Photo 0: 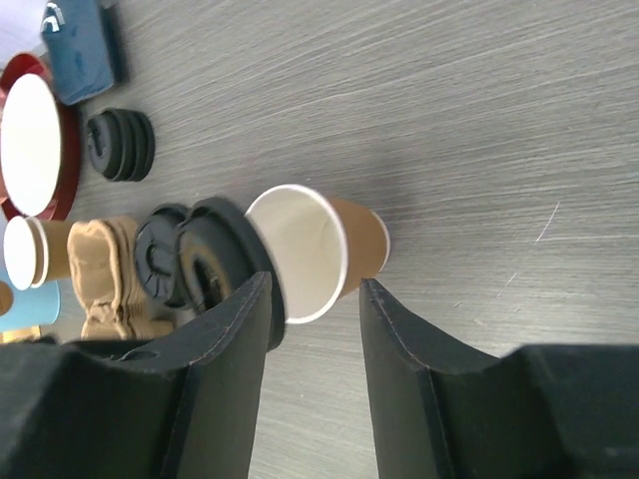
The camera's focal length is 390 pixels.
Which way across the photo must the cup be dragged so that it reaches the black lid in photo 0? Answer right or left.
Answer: Left.
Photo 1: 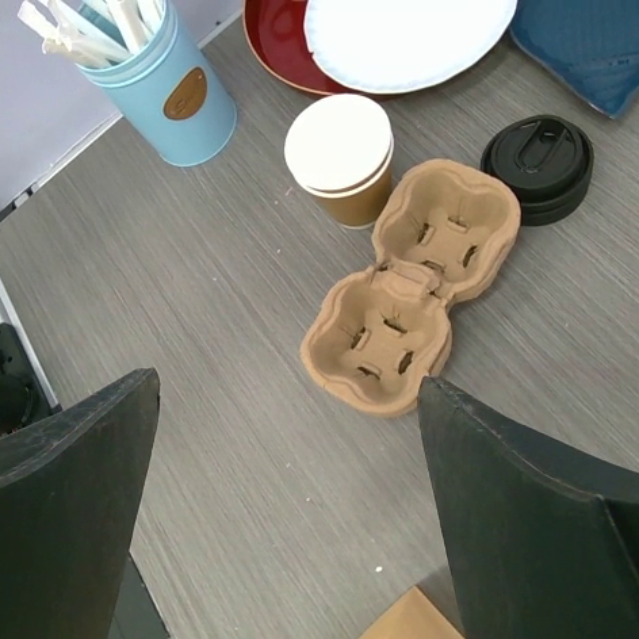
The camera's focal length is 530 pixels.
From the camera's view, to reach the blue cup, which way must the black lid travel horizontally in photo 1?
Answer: Left.
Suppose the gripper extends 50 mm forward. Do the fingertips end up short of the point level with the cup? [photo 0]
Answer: Yes.
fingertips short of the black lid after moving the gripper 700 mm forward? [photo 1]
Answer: No.
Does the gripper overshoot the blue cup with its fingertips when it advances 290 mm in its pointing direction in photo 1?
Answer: No.
